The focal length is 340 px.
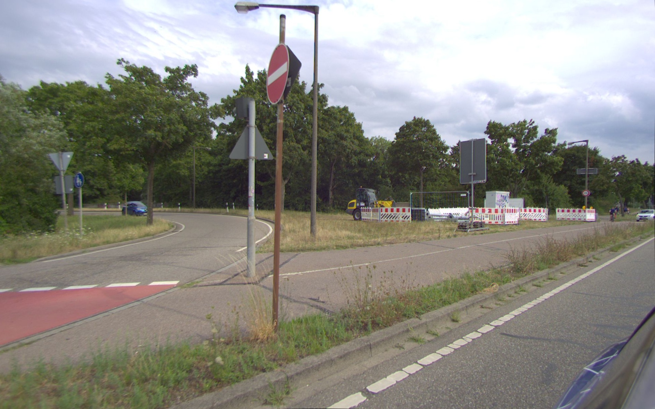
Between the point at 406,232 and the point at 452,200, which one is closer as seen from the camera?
the point at 406,232

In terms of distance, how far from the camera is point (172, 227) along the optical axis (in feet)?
67.7

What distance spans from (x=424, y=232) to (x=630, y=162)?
2090 inches

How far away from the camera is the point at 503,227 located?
58.7 ft

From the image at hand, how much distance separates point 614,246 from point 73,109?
25359 mm

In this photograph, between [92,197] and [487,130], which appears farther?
[92,197]

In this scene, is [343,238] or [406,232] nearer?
[343,238]

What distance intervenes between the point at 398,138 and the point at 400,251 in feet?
107

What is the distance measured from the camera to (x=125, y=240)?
13755mm

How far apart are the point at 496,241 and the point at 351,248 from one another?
553cm

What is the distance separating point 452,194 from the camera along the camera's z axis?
42975 millimetres

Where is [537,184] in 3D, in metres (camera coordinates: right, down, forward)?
(31.25, -2.27, 49.40)

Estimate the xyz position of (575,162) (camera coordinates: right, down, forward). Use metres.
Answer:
(44.99, -6.50, 60.47)

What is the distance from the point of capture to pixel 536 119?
40.4 meters

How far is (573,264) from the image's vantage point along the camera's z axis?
8.05 m

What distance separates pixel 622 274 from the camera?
7.17 m

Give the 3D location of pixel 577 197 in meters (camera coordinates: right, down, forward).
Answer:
(44.93, -0.61, 59.86)

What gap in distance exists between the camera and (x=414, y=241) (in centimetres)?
1124

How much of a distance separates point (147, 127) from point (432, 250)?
15.9 meters

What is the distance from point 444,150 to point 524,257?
36.3 m

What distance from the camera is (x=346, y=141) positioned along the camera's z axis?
31.2 meters

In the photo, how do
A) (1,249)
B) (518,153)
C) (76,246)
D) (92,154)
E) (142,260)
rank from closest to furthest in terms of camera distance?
(142,260) < (1,249) < (76,246) < (92,154) < (518,153)

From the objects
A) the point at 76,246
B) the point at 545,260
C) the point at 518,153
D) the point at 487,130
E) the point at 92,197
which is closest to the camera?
the point at 545,260
